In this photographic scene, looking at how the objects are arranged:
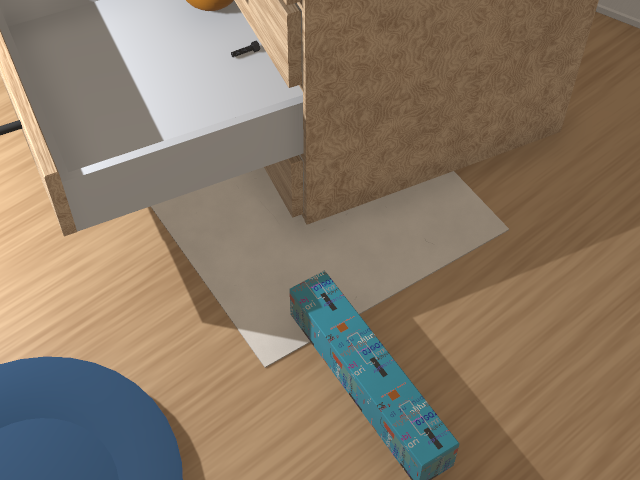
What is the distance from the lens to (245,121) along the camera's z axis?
87.0 cm

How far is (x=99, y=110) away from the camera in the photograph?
0.964 metres

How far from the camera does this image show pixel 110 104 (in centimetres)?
96.9

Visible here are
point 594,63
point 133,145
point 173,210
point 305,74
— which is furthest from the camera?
point 594,63

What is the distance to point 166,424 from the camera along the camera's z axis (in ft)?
2.833

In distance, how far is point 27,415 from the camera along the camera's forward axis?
34.67 inches

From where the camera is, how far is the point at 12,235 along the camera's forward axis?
1.001 m

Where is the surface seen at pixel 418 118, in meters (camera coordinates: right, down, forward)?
(0.092, -0.114, 0.956)

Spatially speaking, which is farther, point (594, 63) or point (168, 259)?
point (594, 63)

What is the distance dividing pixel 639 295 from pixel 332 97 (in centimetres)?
35.0

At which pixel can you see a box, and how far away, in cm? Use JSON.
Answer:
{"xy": [373, 379], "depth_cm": 85.6}

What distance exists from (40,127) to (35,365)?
0.209m

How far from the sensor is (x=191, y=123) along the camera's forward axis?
3.132 ft

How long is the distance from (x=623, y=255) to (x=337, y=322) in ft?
0.994

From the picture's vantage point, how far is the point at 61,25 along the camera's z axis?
40.67 inches

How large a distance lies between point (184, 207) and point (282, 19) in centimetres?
27.6

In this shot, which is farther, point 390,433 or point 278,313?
point 278,313

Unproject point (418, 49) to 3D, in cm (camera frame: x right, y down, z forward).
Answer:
(8.5, -16.5, 88.1)
